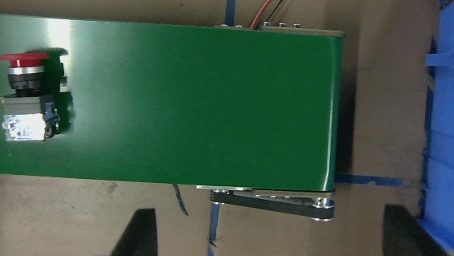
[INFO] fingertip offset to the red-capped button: 0.209 m left, 0.057 m up, 0.178 m forward
